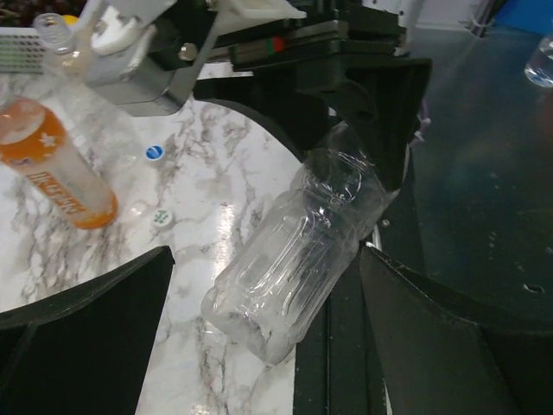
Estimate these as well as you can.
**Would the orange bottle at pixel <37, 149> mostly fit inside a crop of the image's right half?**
no

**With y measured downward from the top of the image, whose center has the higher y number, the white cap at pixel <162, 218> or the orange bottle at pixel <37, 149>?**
the white cap

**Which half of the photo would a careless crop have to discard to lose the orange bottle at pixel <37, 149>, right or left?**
left

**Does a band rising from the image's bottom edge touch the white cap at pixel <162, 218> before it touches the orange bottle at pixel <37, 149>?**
yes

